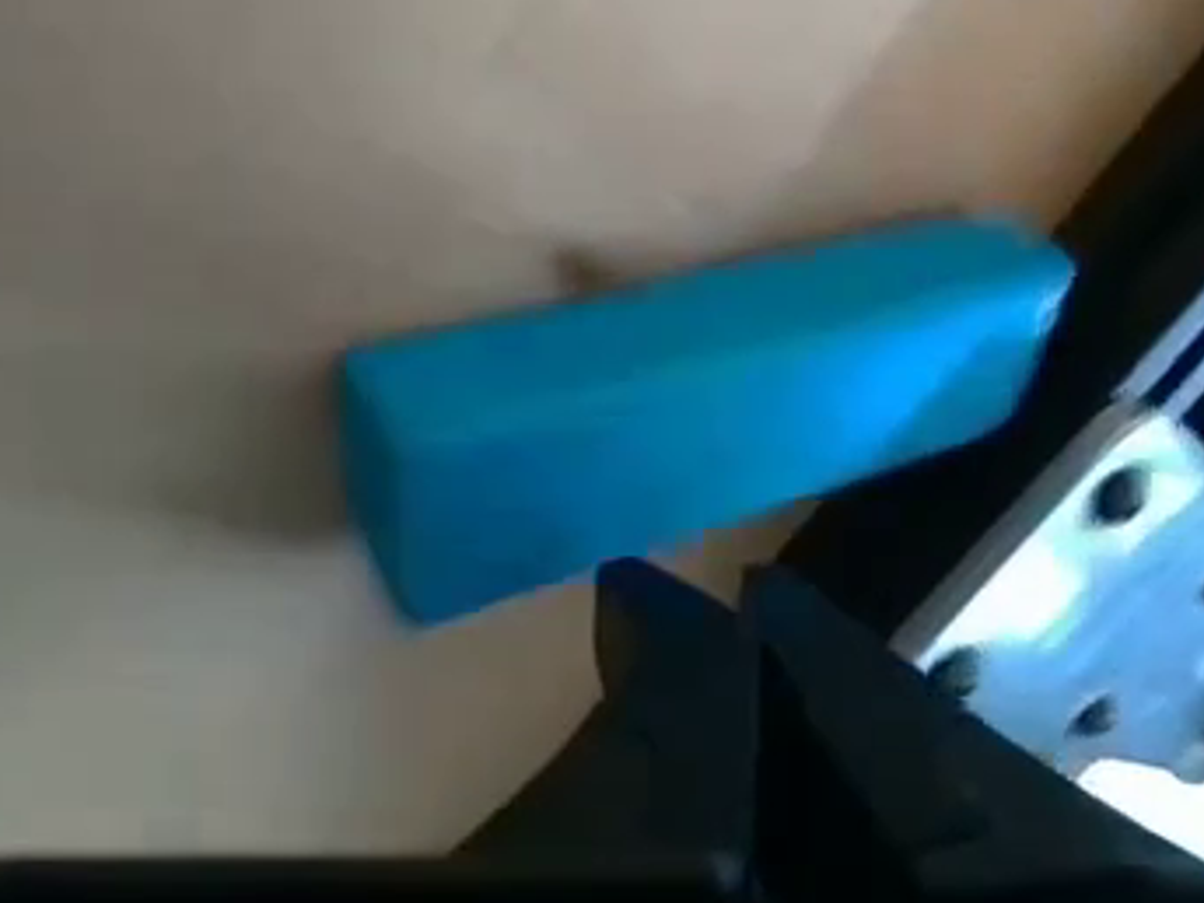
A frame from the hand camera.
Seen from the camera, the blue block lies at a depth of 9.9cm.
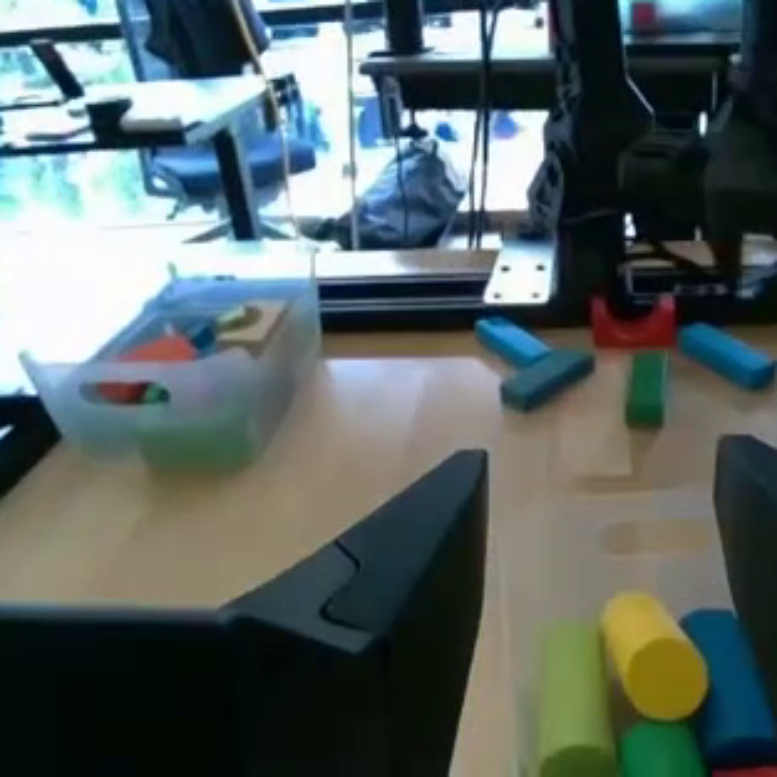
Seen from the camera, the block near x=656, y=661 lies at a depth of 28.3cm.
